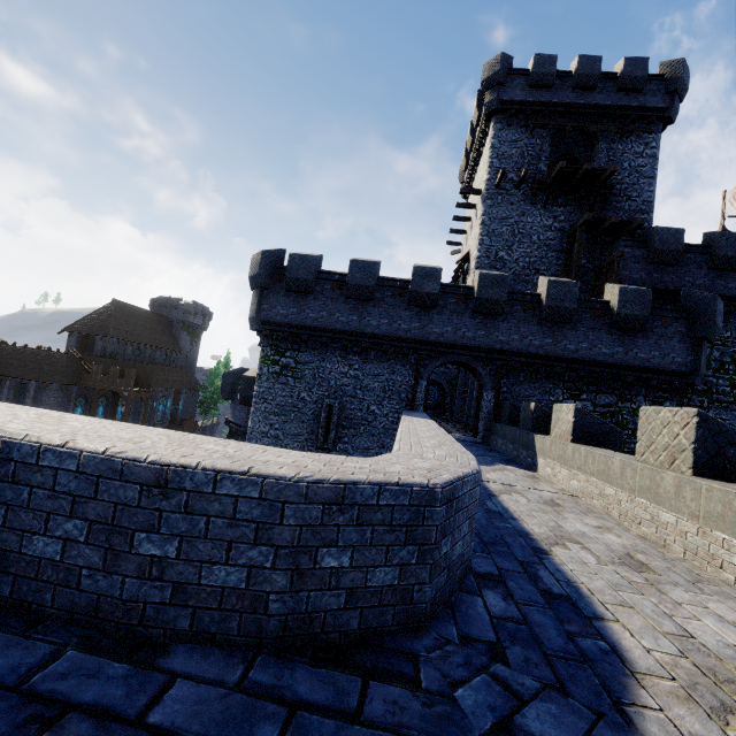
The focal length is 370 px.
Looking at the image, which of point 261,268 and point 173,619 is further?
point 261,268

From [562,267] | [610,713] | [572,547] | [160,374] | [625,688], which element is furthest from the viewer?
[160,374]

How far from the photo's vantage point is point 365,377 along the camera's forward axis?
17.9 m

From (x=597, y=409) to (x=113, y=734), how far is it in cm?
1897

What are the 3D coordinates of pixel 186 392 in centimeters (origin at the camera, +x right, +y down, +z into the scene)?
(-3012, 411, 6119)

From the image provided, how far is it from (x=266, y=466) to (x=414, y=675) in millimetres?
1511

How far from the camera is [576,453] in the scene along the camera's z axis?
8.25 metres

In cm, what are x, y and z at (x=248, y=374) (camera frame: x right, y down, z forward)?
(-718, 38, 2219)

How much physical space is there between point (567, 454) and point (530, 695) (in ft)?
24.9

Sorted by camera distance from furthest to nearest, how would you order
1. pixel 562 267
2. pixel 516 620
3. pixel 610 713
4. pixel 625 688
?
pixel 562 267 → pixel 516 620 → pixel 625 688 → pixel 610 713

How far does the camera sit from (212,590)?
216 cm

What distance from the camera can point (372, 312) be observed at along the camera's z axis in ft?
57.9

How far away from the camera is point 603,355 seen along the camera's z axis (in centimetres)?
1638

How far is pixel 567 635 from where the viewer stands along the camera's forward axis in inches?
108

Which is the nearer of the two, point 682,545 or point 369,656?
point 369,656

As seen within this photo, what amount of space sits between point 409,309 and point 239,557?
52.5 feet

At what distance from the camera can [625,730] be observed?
196 centimetres

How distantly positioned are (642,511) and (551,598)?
12.2ft

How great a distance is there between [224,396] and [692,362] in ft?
82.6

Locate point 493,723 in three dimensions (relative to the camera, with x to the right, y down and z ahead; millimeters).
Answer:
(652, 1842, 1904)

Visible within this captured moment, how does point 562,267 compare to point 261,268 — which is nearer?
point 261,268

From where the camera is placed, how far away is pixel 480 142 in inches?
1013

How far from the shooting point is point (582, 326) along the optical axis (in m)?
16.6
